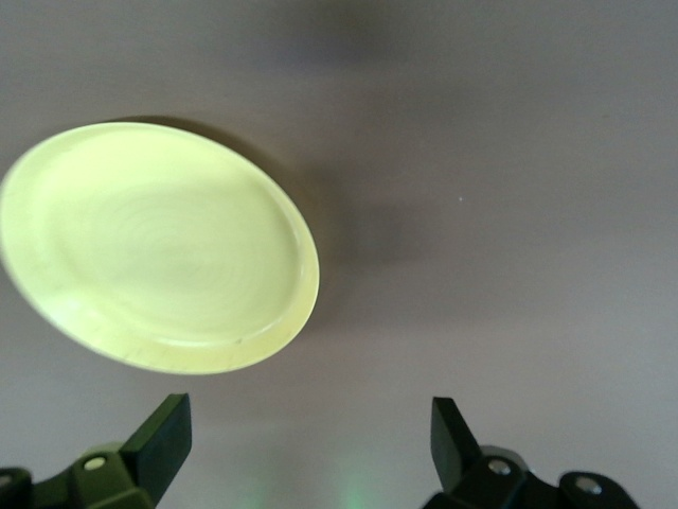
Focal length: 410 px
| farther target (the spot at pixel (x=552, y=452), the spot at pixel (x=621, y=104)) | spot at pixel (x=552, y=452) |
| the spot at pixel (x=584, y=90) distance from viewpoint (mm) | 209 |
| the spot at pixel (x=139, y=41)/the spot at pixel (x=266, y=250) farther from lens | spot at pixel (x=266, y=250) |
